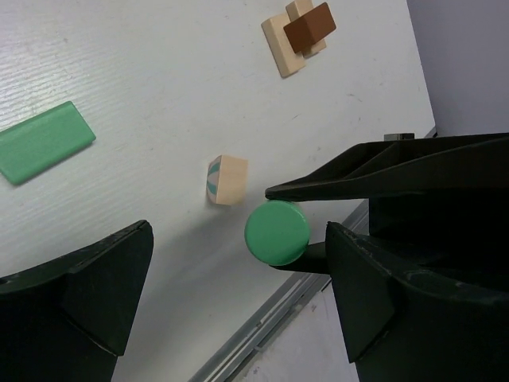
The gripper's remaining advance to be level with the green block @ (34, 145) is seven centimetres.
The Euclidean distance from the gripper fingertips to the light tan block @ (289, 61) is twenty-five centimetres.
In the gripper's forward direction, the gap from the tips to the dark brown block @ (313, 25) measures twenty-five centimetres.
